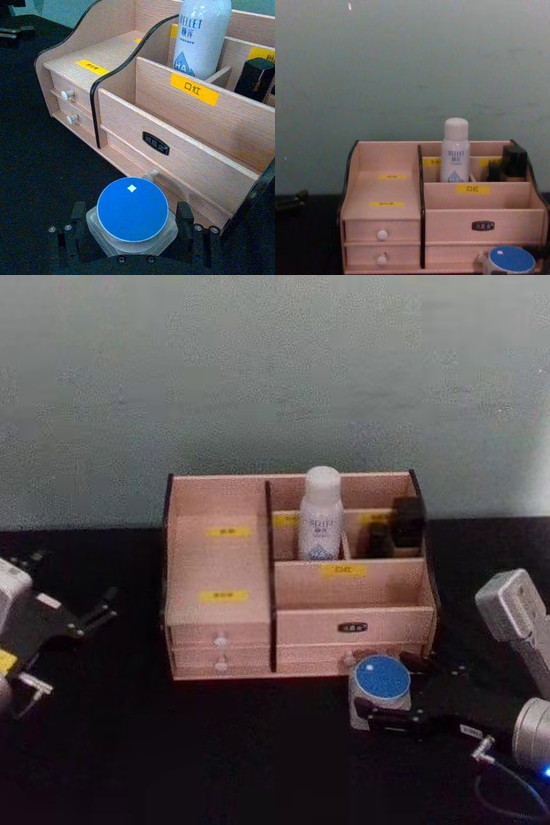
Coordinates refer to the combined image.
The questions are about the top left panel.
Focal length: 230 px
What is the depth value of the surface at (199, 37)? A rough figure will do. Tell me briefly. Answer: Estimated at 203 mm.
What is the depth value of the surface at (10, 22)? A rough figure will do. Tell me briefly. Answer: Estimated at 675 mm.
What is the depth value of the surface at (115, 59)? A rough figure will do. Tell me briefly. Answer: Estimated at 292 mm.
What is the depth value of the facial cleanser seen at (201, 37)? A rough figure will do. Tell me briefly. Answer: Estimated at 203 mm.
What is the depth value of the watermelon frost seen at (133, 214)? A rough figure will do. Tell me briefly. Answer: Estimated at 164 mm.
